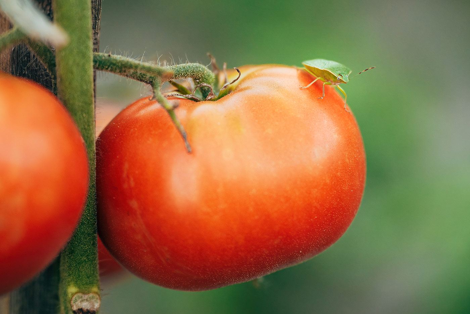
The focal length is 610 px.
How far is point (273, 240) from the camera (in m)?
0.164
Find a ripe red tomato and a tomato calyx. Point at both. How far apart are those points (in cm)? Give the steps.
Ripe red tomato: at (230, 182), depth ~ 15.7 cm
Tomato calyx: at (211, 94), depth ~ 18.4 cm
Gap across the image ~ 2.6 cm
Depth gap = 18.4 - 15.7 = 2.7 cm
Straight-line distance = sqrt(gap across the image**2 + depth gap**2) = sqrt(2.6**2 + 2.7**2) = 3.7 cm
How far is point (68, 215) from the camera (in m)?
0.139
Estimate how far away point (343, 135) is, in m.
0.176
